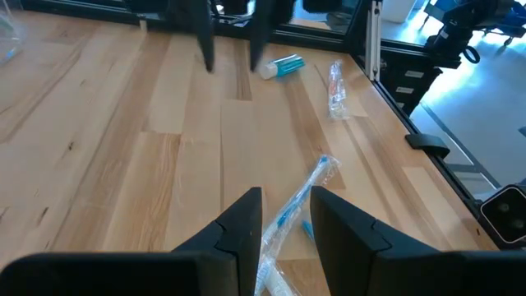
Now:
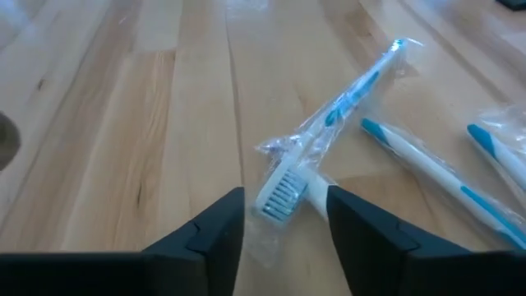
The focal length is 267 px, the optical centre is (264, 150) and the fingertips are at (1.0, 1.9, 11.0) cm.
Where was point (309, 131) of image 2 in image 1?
[269, 231]
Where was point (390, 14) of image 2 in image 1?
[338, 136]
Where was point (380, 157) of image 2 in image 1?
[310, 248]
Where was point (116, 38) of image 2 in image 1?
[132, 114]
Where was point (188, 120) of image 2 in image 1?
[186, 200]
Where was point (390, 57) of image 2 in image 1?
[318, 171]
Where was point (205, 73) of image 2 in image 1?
[201, 161]
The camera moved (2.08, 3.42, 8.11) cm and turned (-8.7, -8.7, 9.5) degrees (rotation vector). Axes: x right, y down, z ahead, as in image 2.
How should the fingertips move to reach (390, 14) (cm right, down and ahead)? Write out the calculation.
Same point in image 1: (338, 136)
Lens distortion: small
Without the rotation = (338, 136) rotated by (8.7, 8.7, -9.5) degrees = (379, 76)
Shift in y = 76 - 14 = 62 px
Pixels from centre = 76 - 150 = -74 px
Depth = (focal length * move down - pixels from centre * move ahead) / shift = (267 * 3.42 - (-74) * 8.11) / 62 = (913.14 - (-600.14)) / 62 = 1513.28 / 62 = 24.4 cm
Right of the camera: about 11.7 cm
Down from the camera: about -12.6 cm
Offset = (right, down, depth) - fingertips = (11.7, -12.6, 24.4) - (1.0, 1.9, 11.0) = (10.7, -14.5, 13.4) cm
Between the fingers? no
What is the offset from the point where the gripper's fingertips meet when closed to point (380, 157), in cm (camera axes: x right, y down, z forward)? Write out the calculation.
Same point in image 1: (310, 248)
Lens distortion: small
Without the rotation = (310, 248) rotated by (8.7, 8.7, -9.5) degrees = (363, 195)
Shift in y = 195 - 157 = 38 px
Pixels from centre = 195 - 150 = 45 px
Depth = (focal length * move down - pixels from centre * move ahead) / shift = (267 * 3.42 - 45 * 8.11) / 38 = (913.14 - 364.95) / 38 = 548.19 / 38 = 14.4 cm
Right of the camera = (x - centre x) * depth / focal length = (380 - 264) * 14.4 / 267 = 6.3 cm
Down from the camera = (y - centre y) * depth / focal length = (157 - 150) * 14.4 / 267 = 0.4 cm
Offset = (right, down, depth) - fingertips = (6.3, 0.4, 14.4) - (1.0, 1.9, 11.0) = (5.3, -1.5, 3.4) cm
Between the fingers? no
